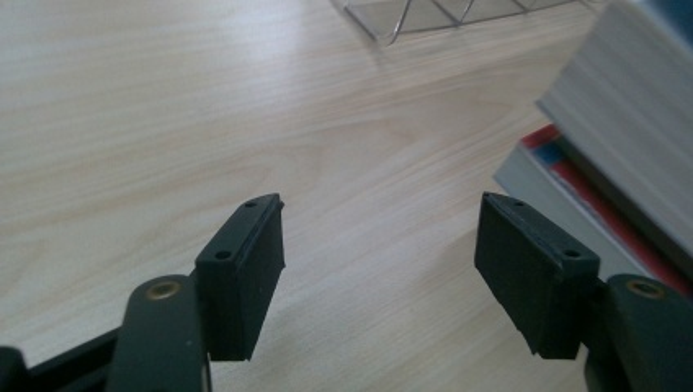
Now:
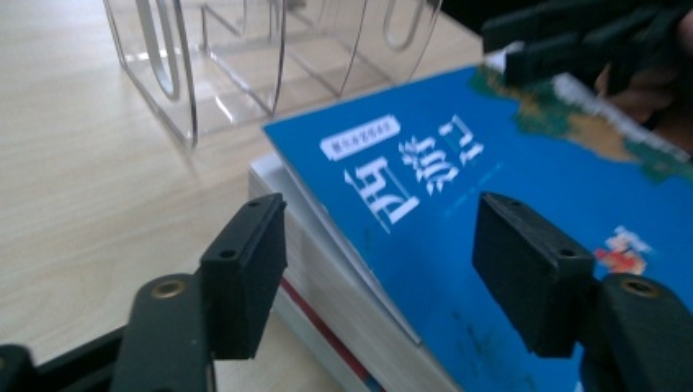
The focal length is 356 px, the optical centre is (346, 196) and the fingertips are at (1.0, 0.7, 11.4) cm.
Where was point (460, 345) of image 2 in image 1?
out of view
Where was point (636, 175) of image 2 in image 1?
out of view
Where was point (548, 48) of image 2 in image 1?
out of view
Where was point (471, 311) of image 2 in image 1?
out of view
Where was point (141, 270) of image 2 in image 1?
[347, 161]
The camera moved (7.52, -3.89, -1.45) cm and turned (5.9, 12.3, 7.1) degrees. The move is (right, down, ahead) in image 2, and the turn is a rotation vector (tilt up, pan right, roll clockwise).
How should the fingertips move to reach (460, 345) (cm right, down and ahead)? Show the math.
Match in image 1: out of view, so can't triangulate
Estimated depth ~ 12.1 cm
Right of the camera = (x - centre x) * depth / focal length = (460 - 346) * 12.1 / 356 = 3.9 cm
Down from the camera = (y - centre y) * depth / focal length = (345 - 196) * 12.1 / 356 = 5.1 cm
Offset = (right, down, depth) - fingertips = (3.9, 5.1, 12.1) - (1.0, 0.7, 11.4) = (2.9, 4.4, 0.7) cm
Between the fingers? no
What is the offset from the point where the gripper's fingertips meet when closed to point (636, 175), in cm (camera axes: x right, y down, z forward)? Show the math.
Match in image 1: out of view, so can't triangulate
Estimated depth ~ 20.7 cm
Right of the camera ~ 17.1 cm
Down from the camera ~ -1.2 cm
Offset = (right, down, depth) - fingertips = (17.1, -1.2, 20.7) - (1.0, 0.7, 11.4) = (16.1, -1.9, 9.3) cm
Between the fingers? no
